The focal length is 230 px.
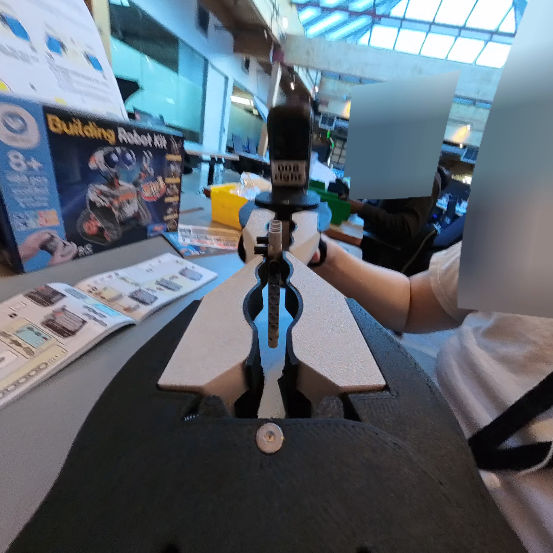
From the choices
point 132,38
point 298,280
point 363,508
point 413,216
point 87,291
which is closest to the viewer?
point 363,508

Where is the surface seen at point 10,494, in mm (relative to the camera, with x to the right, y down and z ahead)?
(-180, 147, 157)

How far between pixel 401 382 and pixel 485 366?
0.269 m

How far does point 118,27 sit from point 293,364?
576.4cm

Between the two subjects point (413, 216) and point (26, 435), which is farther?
point (413, 216)

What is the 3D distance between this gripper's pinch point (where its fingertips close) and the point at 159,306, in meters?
0.259

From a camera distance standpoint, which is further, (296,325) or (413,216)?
(413,216)

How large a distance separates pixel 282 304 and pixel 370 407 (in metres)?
0.368

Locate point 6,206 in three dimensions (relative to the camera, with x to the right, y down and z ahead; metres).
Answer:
(-0.344, -0.088, 0.295)

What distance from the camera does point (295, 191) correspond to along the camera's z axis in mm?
276

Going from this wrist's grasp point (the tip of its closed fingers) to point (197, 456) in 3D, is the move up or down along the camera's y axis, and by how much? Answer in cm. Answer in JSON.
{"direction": "down", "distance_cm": 5.1}

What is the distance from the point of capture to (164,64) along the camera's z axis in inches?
176.15

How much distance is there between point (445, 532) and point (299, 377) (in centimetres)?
4.0

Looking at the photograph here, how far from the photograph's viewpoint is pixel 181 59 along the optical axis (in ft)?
15.653

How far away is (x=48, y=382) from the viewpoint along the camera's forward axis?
0.730ft

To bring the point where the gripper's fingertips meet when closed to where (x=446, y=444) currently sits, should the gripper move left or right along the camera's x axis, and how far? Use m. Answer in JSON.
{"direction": "right", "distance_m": 0.039}

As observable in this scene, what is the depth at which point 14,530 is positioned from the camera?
0.473 ft

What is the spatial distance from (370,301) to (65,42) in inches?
27.63

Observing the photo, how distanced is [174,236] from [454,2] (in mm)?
7581

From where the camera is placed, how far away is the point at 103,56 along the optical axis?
482 millimetres

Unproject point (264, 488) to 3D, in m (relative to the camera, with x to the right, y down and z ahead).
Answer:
(-0.002, 0.039, 0.043)

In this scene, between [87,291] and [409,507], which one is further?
[87,291]

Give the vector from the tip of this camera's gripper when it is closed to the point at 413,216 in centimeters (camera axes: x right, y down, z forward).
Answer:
(63.2, -26.1, 91.6)

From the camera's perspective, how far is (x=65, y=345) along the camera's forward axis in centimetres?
24.6

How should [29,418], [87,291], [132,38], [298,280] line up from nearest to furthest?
[298,280]
[29,418]
[87,291]
[132,38]

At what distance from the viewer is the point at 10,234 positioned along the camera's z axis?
31.0 centimetres

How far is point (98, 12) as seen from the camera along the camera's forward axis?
2201 millimetres
